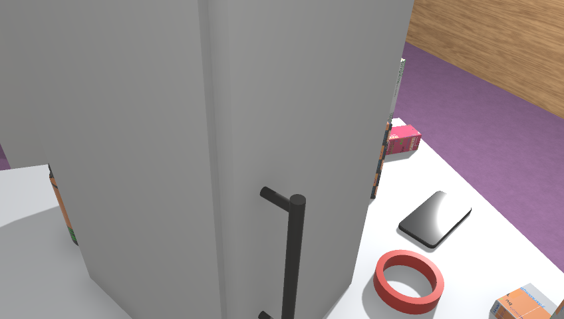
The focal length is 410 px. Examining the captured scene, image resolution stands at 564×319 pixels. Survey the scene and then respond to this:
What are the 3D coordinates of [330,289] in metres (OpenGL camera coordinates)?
(0.063, -0.168, -0.530)

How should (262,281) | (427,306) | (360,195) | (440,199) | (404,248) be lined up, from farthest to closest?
1. (440,199)
2. (404,248)
3. (427,306)
4. (360,195)
5. (262,281)

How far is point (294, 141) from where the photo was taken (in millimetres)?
299

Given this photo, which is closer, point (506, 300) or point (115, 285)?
point (115, 285)

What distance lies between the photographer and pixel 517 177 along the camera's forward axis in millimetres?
2242

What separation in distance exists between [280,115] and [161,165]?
97 mm

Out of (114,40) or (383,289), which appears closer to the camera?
(114,40)

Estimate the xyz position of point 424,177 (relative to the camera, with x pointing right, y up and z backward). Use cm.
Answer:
(28.7, -3.7, -82.4)

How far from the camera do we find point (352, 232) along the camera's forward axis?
1.662 ft

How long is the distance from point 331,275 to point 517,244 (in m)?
0.38

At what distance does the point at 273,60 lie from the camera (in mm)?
241

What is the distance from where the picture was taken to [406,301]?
55.8cm

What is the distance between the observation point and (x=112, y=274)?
20.22 inches

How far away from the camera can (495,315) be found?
569 mm

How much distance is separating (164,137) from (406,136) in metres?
0.69

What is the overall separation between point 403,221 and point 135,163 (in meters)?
0.51

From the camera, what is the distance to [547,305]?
559 mm
